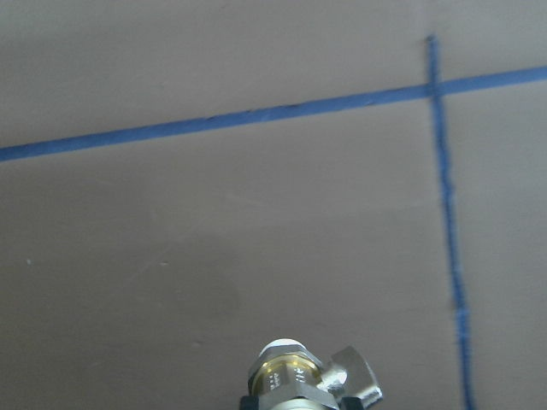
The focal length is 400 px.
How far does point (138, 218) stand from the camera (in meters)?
0.295

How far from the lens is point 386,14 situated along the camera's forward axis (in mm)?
290

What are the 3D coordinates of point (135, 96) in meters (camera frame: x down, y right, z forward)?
(-0.082, -0.102, 0.293)

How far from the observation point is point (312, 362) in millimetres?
199

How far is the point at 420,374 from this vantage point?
295 millimetres

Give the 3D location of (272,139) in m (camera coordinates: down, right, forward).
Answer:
(-0.050, -0.001, 0.293)

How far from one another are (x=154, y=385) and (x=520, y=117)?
0.337 metres

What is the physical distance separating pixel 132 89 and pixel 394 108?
19.3cm

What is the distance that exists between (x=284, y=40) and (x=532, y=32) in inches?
7.16

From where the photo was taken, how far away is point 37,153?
294 millimetres

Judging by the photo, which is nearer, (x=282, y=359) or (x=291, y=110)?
(x=282, y=359)

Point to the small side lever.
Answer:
(355,373)

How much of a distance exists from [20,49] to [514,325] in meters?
0.420

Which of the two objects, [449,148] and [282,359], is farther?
[449,148]

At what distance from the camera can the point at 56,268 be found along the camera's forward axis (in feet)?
0.970

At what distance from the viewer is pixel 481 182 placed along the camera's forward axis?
0.293m

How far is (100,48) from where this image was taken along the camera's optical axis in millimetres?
292
